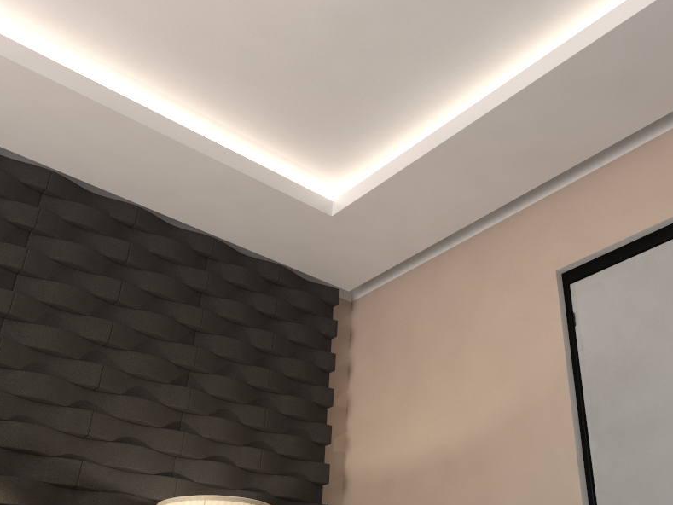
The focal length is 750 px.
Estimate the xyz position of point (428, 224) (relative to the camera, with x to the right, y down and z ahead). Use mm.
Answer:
(458, -138, 3715)

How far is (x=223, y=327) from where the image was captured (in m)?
3.77

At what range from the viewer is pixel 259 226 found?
382 centimetres

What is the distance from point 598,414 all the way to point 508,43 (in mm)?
1509

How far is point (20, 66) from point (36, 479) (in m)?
1.53

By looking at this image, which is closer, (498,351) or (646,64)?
(646,64)

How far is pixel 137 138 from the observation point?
328 cm

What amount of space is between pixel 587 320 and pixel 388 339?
127 cm

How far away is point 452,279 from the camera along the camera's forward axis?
380 centimetres

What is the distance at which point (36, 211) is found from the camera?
11.1 ft

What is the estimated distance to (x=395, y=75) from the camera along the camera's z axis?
10.2 ft

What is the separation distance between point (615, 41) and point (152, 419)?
2423 mm

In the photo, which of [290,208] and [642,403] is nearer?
[642,403]

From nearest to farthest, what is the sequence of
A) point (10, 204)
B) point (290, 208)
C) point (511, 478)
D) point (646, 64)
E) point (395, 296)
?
1. point (646, 64)
2. point (511, 478)
3. point (10, 204)
4. point (290, 208)
5. point (395, 296)

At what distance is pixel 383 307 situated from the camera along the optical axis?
4196 mm

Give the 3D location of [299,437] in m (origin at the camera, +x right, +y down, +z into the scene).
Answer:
(-0.18, 0.91, 3.76)

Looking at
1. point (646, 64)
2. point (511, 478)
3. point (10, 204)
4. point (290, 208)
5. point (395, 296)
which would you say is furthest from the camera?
point (395, 296)

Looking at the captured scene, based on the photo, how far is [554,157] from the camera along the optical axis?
10.5 feet

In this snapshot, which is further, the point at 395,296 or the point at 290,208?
the point at 395,296

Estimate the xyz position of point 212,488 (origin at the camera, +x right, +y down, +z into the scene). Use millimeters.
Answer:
(-538, 1040, 3420)

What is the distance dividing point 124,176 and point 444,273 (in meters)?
1.59

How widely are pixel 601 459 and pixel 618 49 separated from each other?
5.09 ft

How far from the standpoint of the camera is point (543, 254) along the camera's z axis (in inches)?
131
